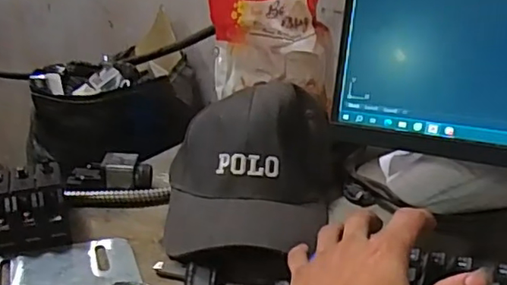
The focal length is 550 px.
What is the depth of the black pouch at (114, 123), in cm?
98.2
